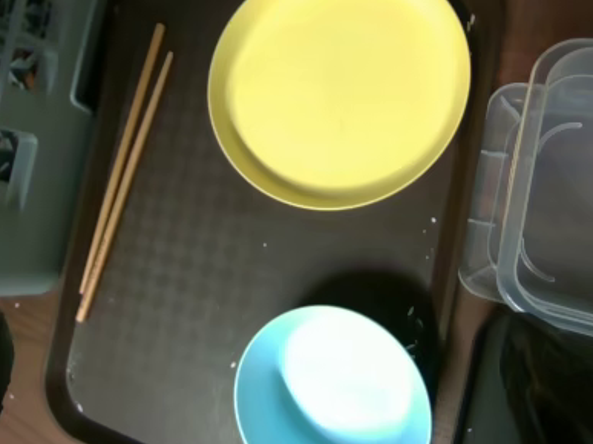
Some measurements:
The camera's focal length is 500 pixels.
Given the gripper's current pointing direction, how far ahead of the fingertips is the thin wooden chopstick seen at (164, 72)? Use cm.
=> Around 34.4 centimeters.
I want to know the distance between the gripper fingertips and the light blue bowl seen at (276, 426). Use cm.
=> Around 28.2 centimeters.
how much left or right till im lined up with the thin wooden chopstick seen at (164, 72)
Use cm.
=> Left: 7.4 centimeters.
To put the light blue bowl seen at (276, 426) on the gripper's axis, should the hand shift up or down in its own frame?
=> Down.
